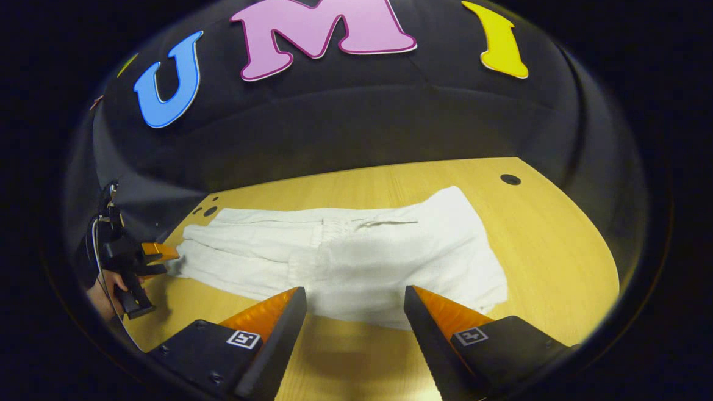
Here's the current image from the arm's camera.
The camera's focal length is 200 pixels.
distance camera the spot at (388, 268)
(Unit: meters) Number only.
0.217

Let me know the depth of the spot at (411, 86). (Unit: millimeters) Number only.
339

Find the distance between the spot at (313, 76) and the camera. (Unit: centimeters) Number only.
31.9

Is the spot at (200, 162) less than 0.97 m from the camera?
Yep.

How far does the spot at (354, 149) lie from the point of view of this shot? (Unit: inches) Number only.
18.7

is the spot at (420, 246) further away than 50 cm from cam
Nope.

